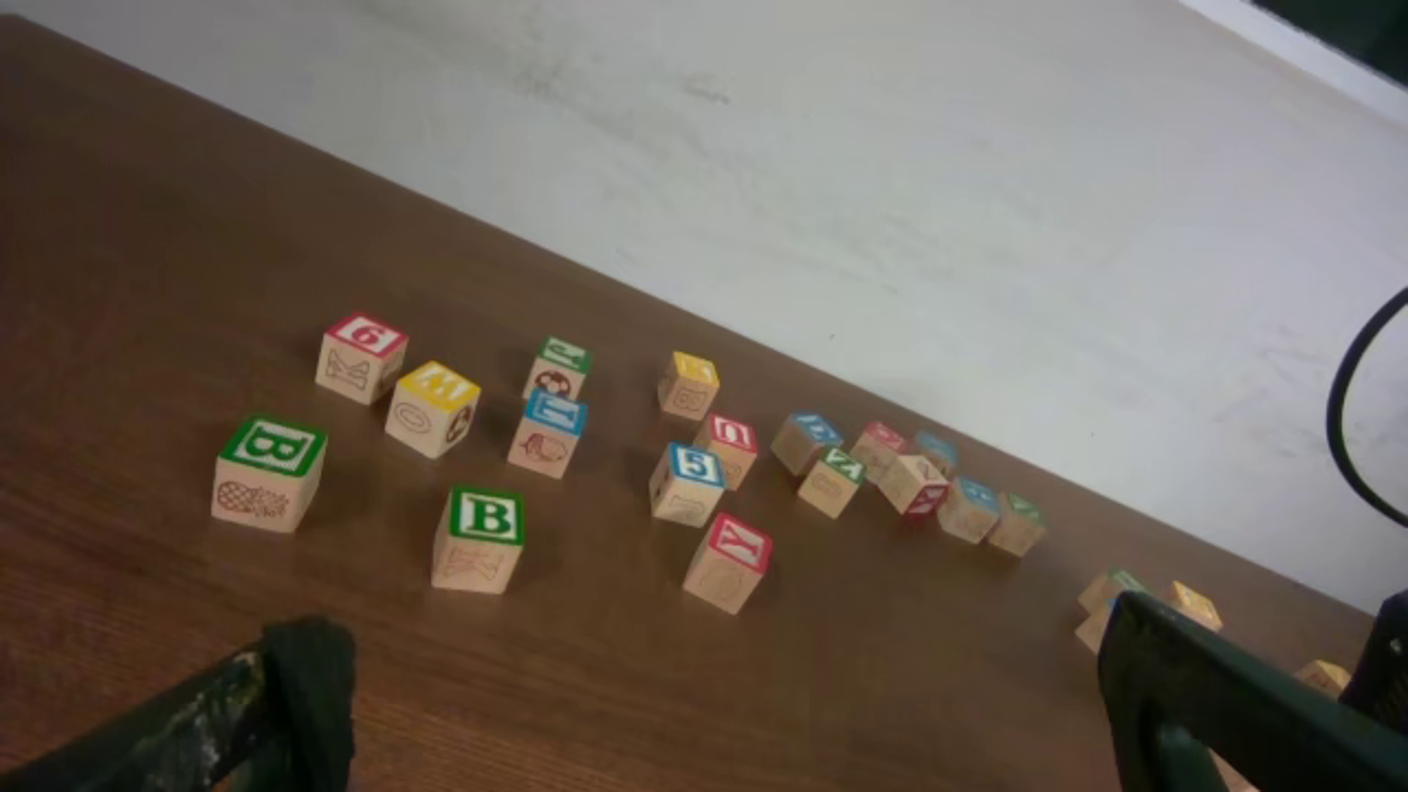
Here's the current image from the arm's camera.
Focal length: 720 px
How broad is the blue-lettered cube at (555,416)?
I'd estimate 0.029m.
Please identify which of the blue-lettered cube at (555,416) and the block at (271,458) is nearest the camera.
The block is nearer.
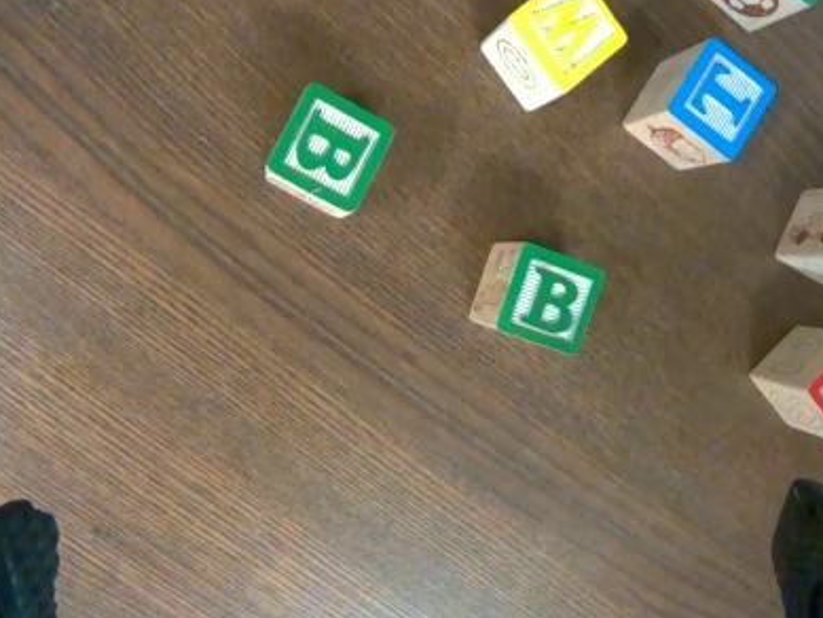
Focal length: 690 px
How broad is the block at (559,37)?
I'd estimate 0.039m.
